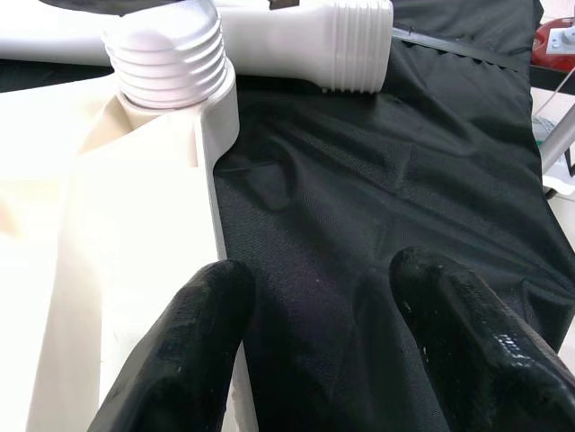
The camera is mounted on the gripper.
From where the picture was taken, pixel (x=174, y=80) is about 5.0 in away.
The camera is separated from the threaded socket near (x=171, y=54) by 4.7 in.
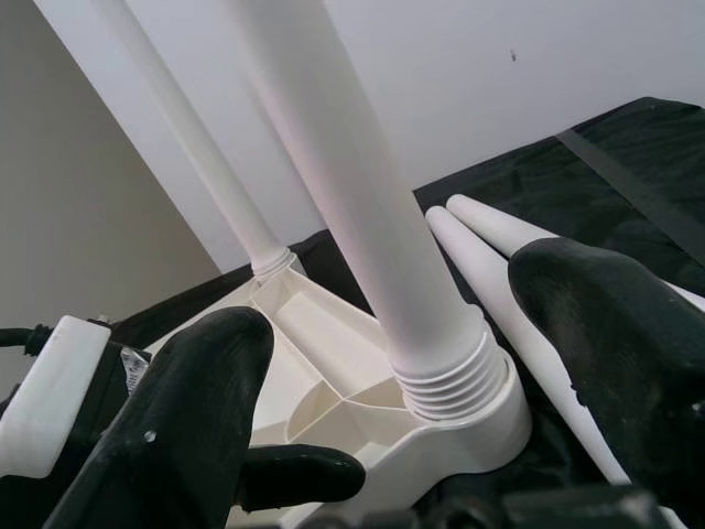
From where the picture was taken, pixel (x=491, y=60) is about 21.4 in away.
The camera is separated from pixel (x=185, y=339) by 3.1 in.
